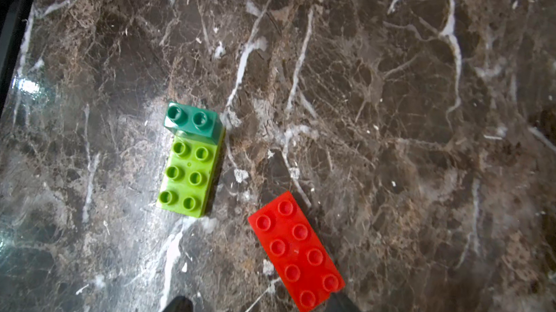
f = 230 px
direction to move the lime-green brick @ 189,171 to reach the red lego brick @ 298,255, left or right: right
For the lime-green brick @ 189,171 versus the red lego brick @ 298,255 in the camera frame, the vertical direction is up.
